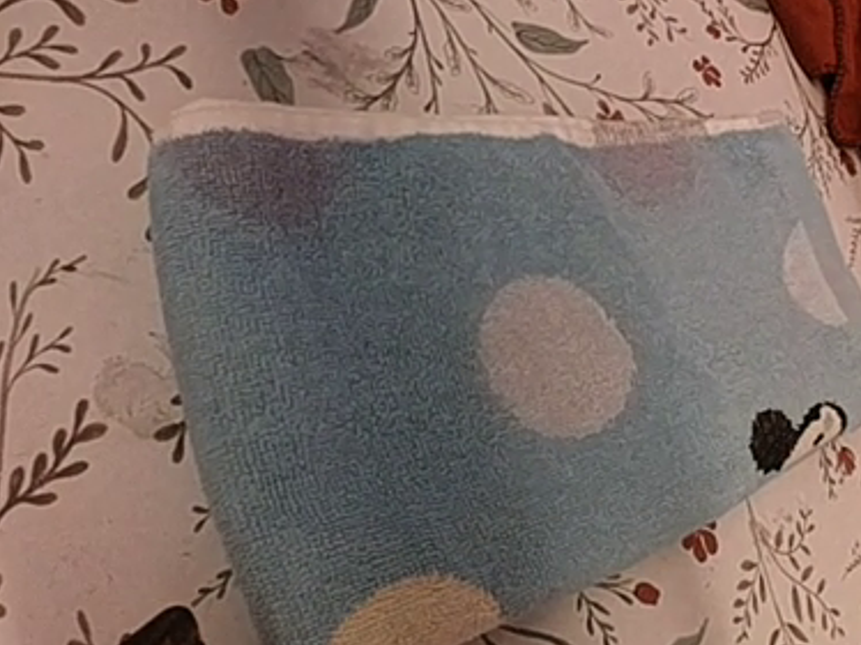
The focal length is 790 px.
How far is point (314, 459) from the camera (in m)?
0.149
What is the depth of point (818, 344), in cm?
26.0
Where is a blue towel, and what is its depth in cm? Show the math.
Position in the image: (491, 355)
Opposite edges: (410, 119), (609, 573)
Size in pixels = sqrt((609 - 410)**2 + (573 - 119)**2) = 496 px
True size ~ 12.4 cm
Distance = focal length * true size / size in pixels = 790 * 12.4 / 496 = 19.8 cm
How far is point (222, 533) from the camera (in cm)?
13.8
